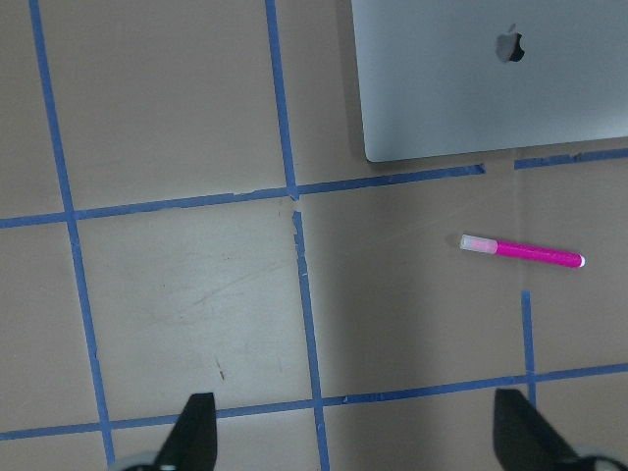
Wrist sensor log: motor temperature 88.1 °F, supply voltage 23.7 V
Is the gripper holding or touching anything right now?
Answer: No, nothing.
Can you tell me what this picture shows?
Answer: A robot gripper's view looks down on a flat surface marked with a blue grid, with a silver Apple laptop and a bright pink pen-like object lying on it.
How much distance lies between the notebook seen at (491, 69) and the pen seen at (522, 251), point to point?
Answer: Roughly 19.3 centimetres.
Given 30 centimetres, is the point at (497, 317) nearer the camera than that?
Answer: nope
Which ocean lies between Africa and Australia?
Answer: The Indian Ocean lies between Africa and Australia.
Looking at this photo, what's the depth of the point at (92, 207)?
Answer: Roughly 49.1 centimetres from the viewpoint.
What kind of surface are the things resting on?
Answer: They are on a flat, greyish-beige surface marked with blue lines in a grid.
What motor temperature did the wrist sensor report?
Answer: The wrist sensor reported a motor temperature of 88.1 °F.
